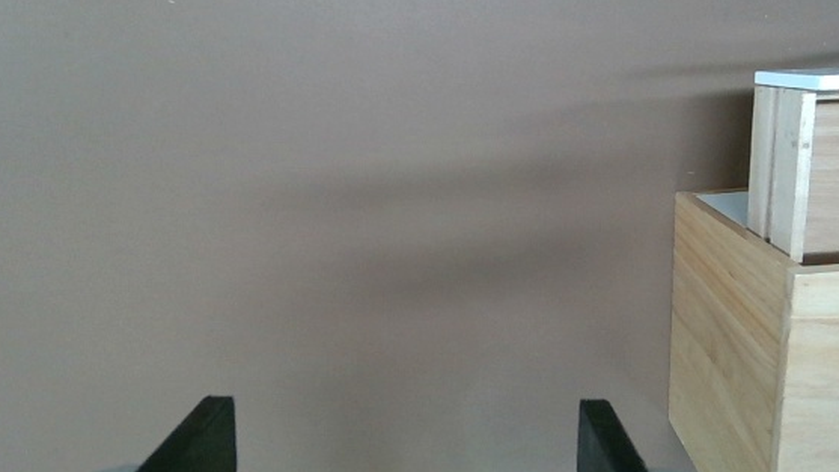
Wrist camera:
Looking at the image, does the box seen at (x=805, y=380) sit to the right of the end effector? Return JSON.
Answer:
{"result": true}
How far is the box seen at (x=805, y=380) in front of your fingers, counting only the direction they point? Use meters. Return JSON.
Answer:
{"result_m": 0.208}
